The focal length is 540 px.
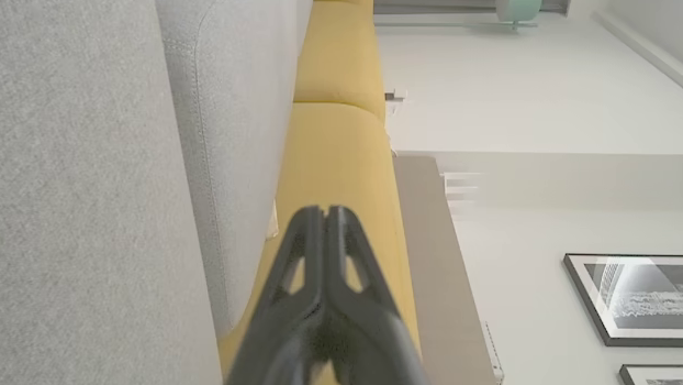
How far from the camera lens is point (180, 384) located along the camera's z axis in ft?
1.328

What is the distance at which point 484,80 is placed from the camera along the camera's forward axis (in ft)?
9.176

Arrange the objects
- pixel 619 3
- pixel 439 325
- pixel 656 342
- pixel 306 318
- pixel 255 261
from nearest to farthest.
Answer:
pixel 306 318, pixel 255 261, pixel 439 325, pixel 656 342, pixel 619 3

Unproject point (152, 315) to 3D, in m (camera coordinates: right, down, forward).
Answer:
(-0.123, 0.079, 0.344)

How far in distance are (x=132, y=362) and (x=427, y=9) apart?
386.2 cm

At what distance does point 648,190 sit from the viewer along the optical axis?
7.468 ft

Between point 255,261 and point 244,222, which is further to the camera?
point 255,261

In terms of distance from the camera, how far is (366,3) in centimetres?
287.2

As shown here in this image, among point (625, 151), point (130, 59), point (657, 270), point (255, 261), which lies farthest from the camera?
point (625, 151)

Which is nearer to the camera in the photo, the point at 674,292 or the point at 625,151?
the point at 674,292

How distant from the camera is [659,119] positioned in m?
2.474

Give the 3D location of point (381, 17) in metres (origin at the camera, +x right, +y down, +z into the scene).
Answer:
(0.274, -1.223, 3.718)

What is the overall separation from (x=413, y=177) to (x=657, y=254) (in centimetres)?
98.1

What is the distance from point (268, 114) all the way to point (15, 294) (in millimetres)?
834

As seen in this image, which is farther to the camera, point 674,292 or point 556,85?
point 556,85

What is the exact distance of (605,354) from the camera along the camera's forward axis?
1.678 metres

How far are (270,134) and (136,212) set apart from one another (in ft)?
2.465

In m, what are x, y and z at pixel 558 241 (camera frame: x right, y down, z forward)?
(0.849, 0.191, 2.144)

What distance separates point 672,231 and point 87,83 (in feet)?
8.007

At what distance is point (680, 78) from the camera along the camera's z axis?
9.261ft

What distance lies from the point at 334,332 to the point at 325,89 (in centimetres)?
183.5

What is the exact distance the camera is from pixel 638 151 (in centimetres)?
222.2

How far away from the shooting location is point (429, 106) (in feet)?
8.308
